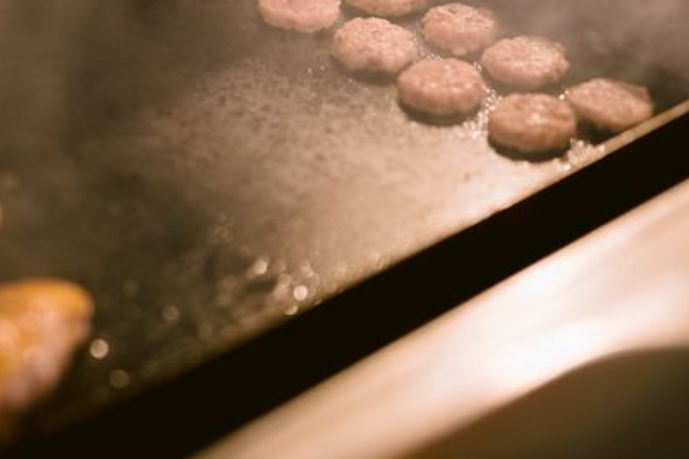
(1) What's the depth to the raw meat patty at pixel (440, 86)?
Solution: It's 1097 mm away.
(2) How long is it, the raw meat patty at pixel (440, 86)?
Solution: 60 mm.
